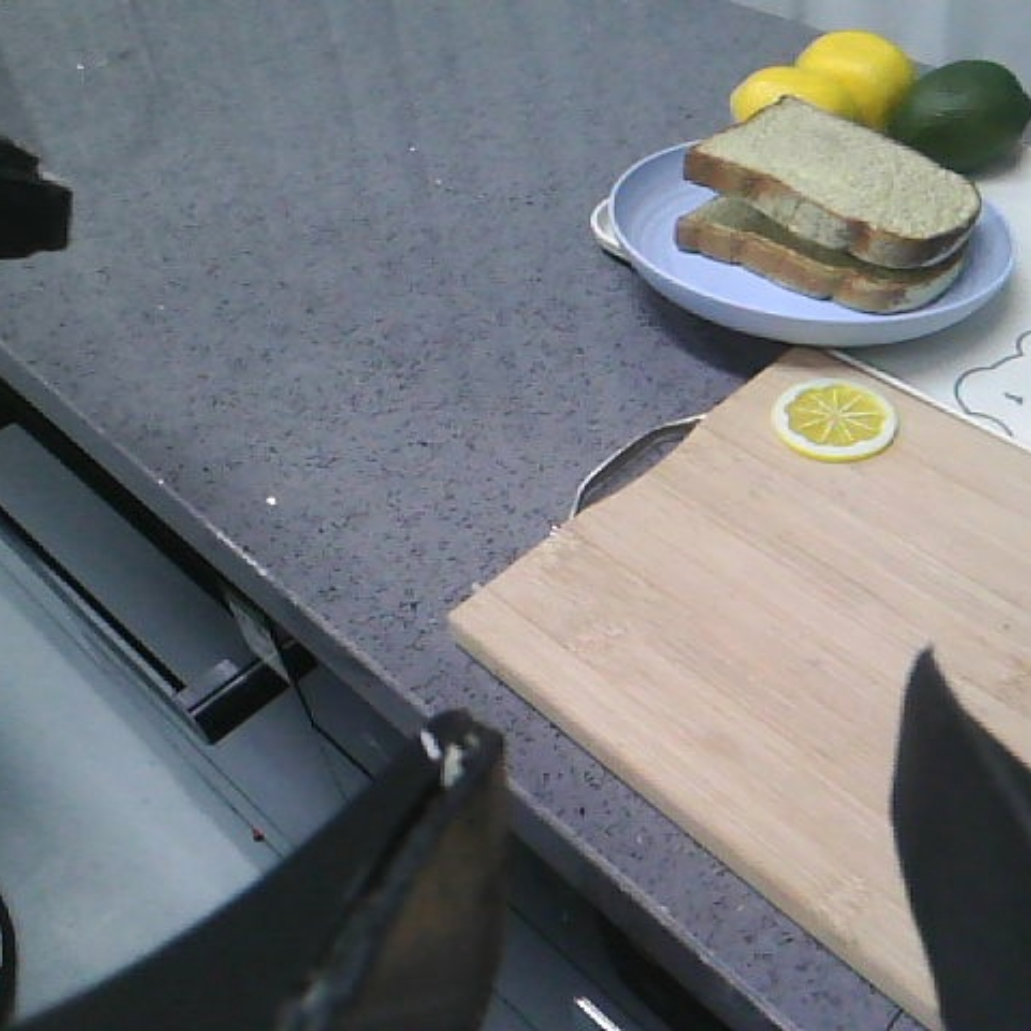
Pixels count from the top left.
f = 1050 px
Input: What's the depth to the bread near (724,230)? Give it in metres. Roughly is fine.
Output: 0.58
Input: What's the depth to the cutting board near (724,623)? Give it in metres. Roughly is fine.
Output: 0.42
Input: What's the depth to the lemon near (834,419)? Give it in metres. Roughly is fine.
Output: 0.50
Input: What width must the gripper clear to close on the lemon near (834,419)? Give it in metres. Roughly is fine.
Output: 0.06
